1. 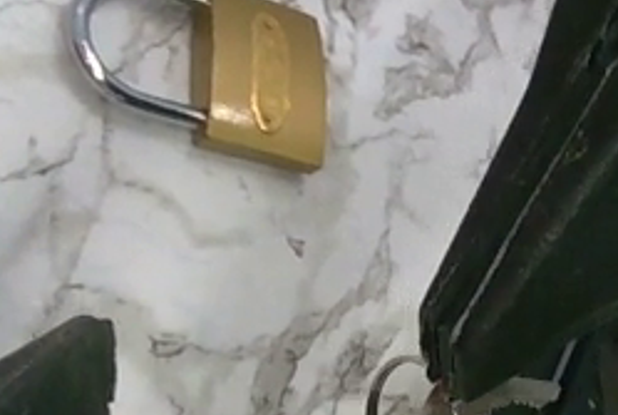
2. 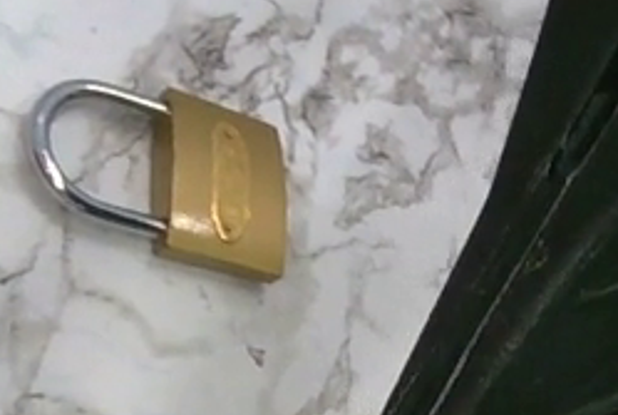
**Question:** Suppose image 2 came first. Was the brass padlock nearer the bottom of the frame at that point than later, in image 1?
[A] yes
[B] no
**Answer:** A

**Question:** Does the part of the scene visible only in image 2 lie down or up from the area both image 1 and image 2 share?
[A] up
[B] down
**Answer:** A

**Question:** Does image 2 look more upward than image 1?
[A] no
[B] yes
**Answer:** B

